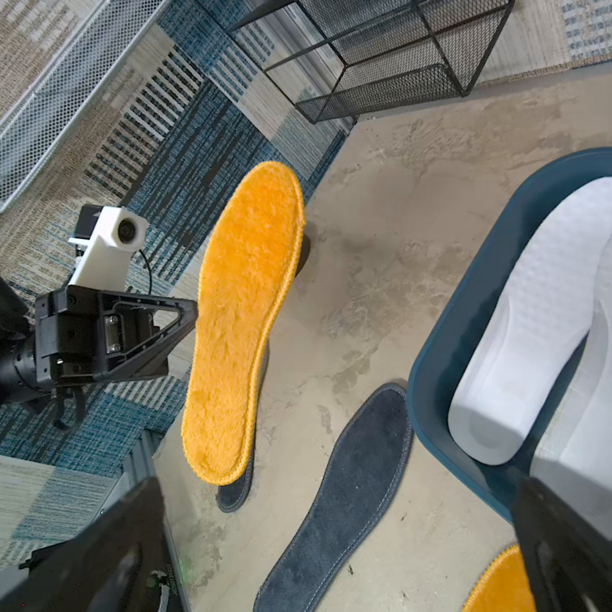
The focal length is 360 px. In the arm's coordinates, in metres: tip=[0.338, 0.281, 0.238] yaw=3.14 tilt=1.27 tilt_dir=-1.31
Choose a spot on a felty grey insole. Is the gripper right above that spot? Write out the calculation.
Felty grey insole: at (358, 488)
Where the gripper would land: (568, 574)
Gap right in the picture ≈ -0.157 m
Gap up in the picture ≈ 0.070 m
Picture right, in the arm's axes = (cos(yaw), sin(yaw)) = (cos(3.14), sin(3.14)) = (-1.000, 0.002)
Picture up, in the arm's axes = (-sin(yaw), cos(yaw)) = (-0.002, -1.000)
Move = gap right × picture right + gap up × picture up = -0.157 × (-1.000, 0.002) + 0.070 × (-0.002, -1.000) = (0.157, -0.070) m
Goal = tip + move = (0.338, 0.281) + (0.157, -0.070) = (0.495, 0.211) m
Distance to move = √(0.157² + (-0.070)²) = 0.172 m
Lined up (within 0.02 m)? 0.172 ≥ 0.02, so no
